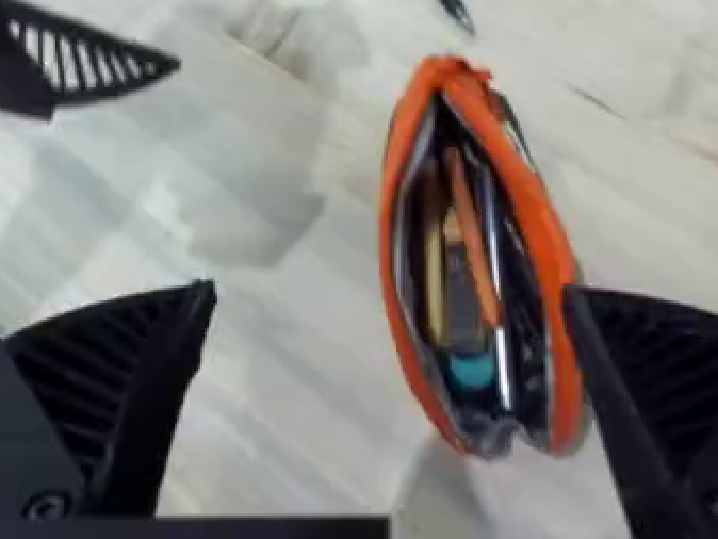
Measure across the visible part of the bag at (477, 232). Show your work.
Actual size: about 20.8 cm
Opposite edges: (469, 67), (488, 456)
Size in the image = sqrt((488 - 469)^2 + (456 - 67)^2) = 389 px
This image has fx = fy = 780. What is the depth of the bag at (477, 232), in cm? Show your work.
Depth = focal length * actual size / size in the image = 780 * 20.8 / 389 = 41.7 cm
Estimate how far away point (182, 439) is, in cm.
48.1
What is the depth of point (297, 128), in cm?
52.9
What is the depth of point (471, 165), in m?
0.446
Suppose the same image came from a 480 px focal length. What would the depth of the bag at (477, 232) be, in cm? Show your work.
Depth = focal length * actual size / size in the image = 480 * 20.8 / 389 = 25.7 cm
